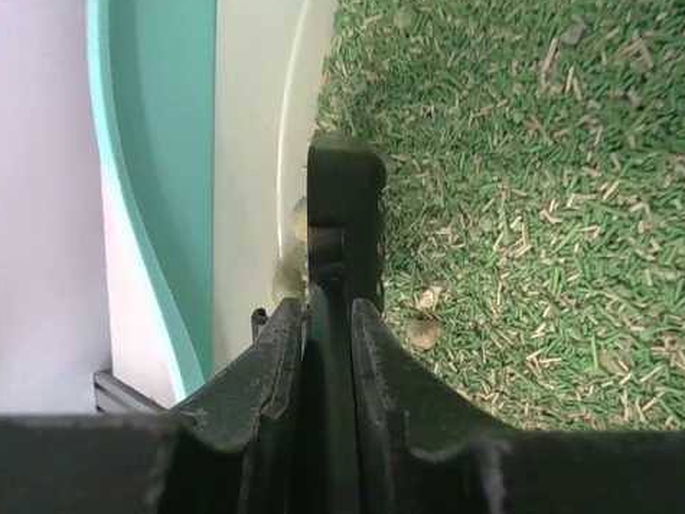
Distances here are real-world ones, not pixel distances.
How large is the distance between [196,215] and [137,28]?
3.55 inches

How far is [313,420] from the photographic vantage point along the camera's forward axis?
105 millimetres

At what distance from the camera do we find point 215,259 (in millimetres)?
296

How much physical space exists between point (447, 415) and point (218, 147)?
0.233 m

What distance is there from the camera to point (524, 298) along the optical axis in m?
0.250

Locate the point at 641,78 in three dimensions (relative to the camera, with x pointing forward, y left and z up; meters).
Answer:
(0.187, -0.100, 0.059)

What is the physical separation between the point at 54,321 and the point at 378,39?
0.551 m

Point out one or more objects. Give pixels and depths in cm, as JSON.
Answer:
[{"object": "handle", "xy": [342, 188], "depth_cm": 19.2}]

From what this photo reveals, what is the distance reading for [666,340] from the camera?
210 millimetres

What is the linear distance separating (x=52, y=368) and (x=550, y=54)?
2.176 ft

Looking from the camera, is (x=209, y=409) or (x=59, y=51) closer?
(x=209, y=409)

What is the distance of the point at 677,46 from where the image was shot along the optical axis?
0.590ft

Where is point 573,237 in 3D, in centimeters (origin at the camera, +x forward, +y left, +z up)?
(21.8, -8.9, 0.8)

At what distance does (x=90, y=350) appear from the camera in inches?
27.54

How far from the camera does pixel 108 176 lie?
231mm

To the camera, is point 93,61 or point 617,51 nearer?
point 617,51

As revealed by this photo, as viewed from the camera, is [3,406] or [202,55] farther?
[3,406]

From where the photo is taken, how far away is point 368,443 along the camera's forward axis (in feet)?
0.281
